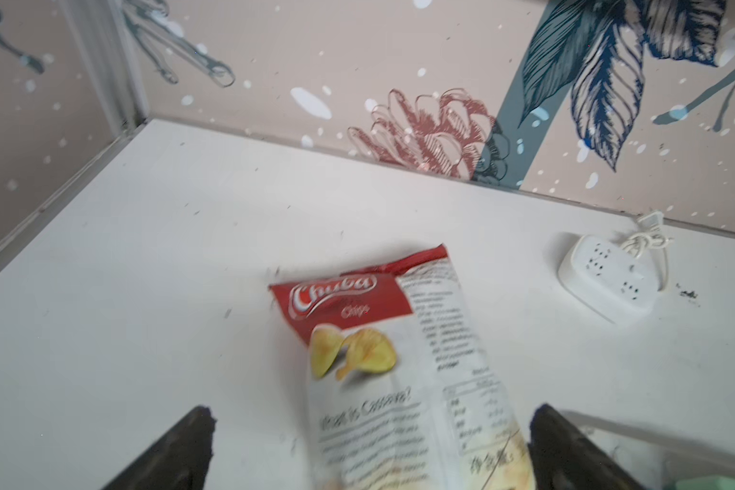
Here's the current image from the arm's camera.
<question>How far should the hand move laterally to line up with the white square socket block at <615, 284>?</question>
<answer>right by 29.4 centimetres</answer>
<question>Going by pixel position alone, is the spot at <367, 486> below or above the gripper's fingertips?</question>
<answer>below</answer>
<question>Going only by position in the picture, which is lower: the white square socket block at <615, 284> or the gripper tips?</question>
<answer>the gripper tips</answer>
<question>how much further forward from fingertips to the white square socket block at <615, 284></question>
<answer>25.1 centimetres</answer>
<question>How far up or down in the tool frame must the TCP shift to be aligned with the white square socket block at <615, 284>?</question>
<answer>down by 13.0 centimetres</answer>
